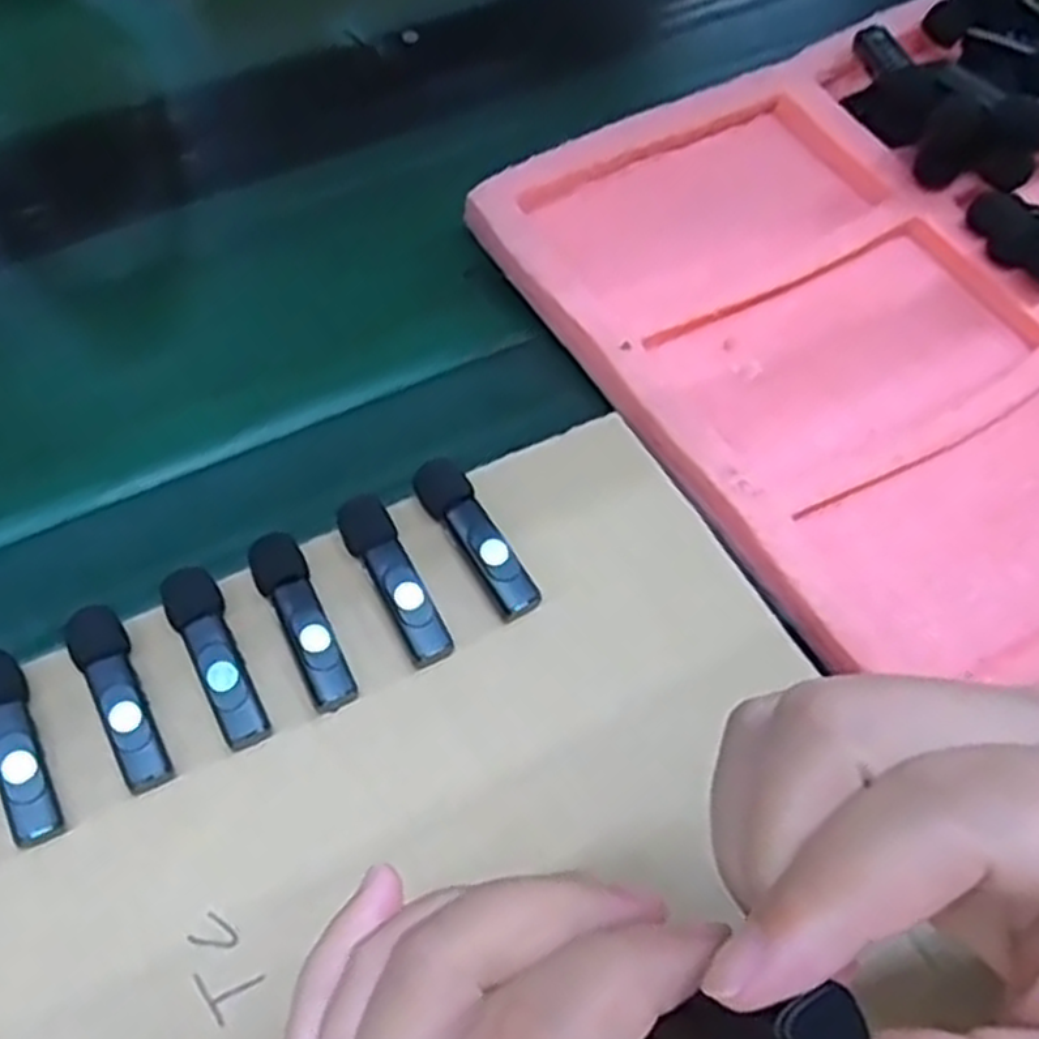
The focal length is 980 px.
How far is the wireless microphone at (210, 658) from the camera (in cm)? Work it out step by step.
Edge pixels: (180, 569), (250, 745)
Actual size across the view: about 6.5 cm
Size in the image = sqrt((250 - 180)^2 + (745 - 569)^2) = 189 px
Depth = focal length * actual size / size in the image = 980 * 6.5 / 189 = 33.7 cm
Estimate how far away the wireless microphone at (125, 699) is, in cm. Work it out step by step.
Edge pixels: (82, 608), (159, 785)
Actual size across the view: about 6.5 cm
Size in the image = sqrt((159 - 82)^2 + (785 - 608)^2) = 193 px
Depth = focal length * actual size / size in the image = 980 * 6.5 / 193 = 33.0 cm
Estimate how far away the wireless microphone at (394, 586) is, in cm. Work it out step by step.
Edge pixels: (351, 499), (440, 660)
Actual size across the view: about 6.6 cm
Size in the image = sqrt((440 - 351)^2 + (660 - 499)^2) = 184 px
Depth = focal length * actual size / size in the image = 980 * 6.6 / 184 = 35.2 cm
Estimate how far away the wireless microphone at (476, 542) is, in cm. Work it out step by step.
Edge pixels: (426, 462), (524, 614)
Actual size across the view: about 6.7 cm
Size in the image = sqrt((524 - 426)^2 + (614 - 462)^2) = 181 px
Depth = focal length * actual size / size in the image = 980 * 6.7 / 181 = 36.3 cm
